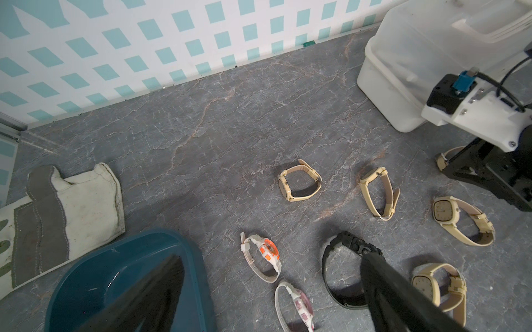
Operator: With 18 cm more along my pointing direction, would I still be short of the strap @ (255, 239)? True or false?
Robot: false
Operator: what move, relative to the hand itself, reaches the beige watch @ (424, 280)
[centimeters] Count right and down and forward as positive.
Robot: +19.7, +14.6, +8.3
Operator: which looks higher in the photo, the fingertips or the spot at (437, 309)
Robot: the fingertips
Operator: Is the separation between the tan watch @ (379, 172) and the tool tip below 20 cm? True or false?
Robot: false
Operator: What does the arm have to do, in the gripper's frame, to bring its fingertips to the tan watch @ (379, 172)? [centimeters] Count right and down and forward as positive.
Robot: +16.3, +5.0, +17.5
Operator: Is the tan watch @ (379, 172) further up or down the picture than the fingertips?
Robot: up
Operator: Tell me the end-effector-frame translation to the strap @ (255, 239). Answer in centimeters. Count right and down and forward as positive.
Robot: -1.8, +12.1, +12.4
